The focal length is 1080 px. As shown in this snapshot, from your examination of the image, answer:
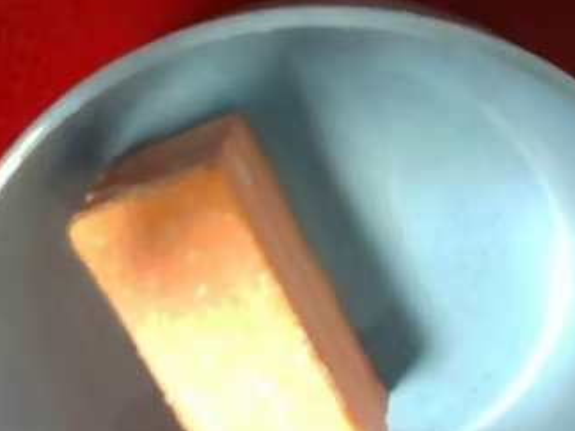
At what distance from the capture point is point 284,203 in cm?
20.2

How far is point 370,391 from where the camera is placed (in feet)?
0.67

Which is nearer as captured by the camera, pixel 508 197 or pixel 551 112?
pixel 551 112

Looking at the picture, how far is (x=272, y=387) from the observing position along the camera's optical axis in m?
0.18

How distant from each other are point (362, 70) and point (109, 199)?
0.174 feet

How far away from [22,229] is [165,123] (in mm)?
37

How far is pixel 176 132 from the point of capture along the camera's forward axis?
0.20 m

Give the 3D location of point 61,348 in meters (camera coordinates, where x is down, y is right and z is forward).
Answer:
(0.024, -0.041, 0.192)

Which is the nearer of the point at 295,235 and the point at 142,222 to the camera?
the point at 142,222

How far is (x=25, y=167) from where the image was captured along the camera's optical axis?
0.518ft

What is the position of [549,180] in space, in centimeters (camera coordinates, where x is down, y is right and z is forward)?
(-0.6, 4.8, 20.0)

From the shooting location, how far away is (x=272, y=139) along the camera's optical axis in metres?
0.20

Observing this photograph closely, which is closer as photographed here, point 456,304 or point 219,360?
point 219,360

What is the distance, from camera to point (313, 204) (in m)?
0.21

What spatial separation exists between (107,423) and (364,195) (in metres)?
0.07

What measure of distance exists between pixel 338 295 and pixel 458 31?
3.10 inches

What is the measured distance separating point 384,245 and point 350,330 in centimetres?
1.8

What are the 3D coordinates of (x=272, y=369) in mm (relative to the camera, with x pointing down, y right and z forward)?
(26, -3, 180)

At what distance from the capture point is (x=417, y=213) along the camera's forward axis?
206 mm

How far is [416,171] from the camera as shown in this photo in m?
0.20

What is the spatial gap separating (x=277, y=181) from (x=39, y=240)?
0.154 ft
